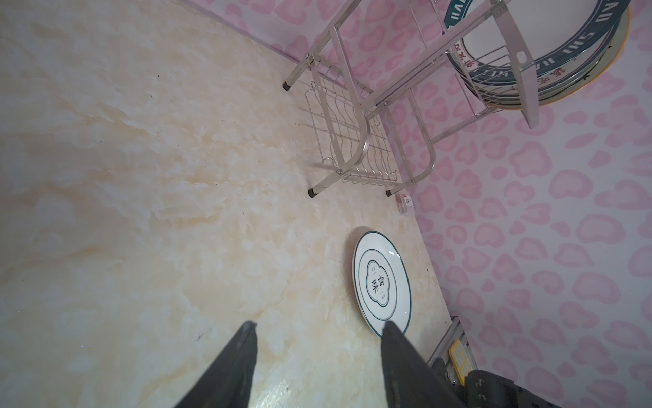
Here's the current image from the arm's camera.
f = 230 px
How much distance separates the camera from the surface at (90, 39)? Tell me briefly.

264 mm, roughly.

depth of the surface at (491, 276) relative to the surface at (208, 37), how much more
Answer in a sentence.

Depth difference is 278 mm.

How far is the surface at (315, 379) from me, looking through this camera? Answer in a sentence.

That's 316 mm.

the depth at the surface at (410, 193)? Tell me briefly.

Close to 814 mm.

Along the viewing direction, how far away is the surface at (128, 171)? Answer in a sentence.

Its depth is about 248 mm.

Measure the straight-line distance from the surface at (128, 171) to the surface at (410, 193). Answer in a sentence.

It comes to 781 mm.

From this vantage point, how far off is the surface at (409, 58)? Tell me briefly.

About 706 mm from the camera.

